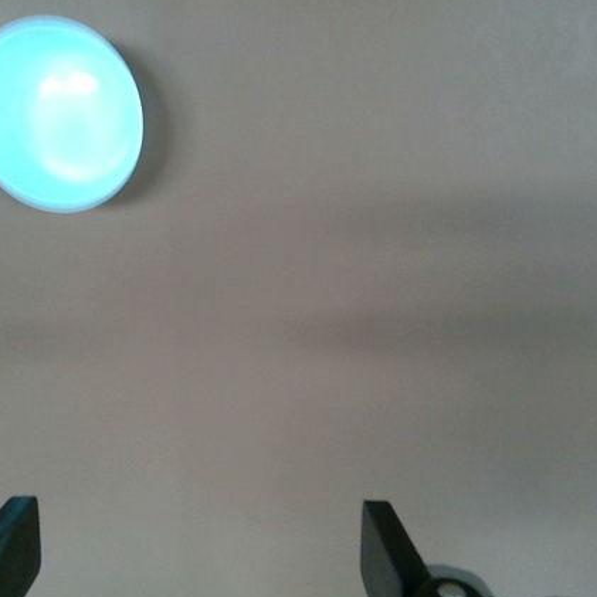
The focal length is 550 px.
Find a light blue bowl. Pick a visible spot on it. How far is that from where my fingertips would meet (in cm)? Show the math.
Where the fingertips would meet: pixel (205, 512), depth ≈ 16.4 cm
Light blue bowl: pixel (54, 98), depth ≈ 39.2 cm
Ahead = object depth − fingertip depth = 39.2 − 16.4 = 22.8 cm
Right of the fingertips ≈ -12.4 cm
Down from the fingertips ≈ -21.4 cm
Total distance = √(ahead² + right² + down²) = √(22.8² + (-12.4)² + (-21.4)²) = 33.6 cm
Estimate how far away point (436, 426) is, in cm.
49.2
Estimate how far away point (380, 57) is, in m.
0.388
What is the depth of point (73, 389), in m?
0.486
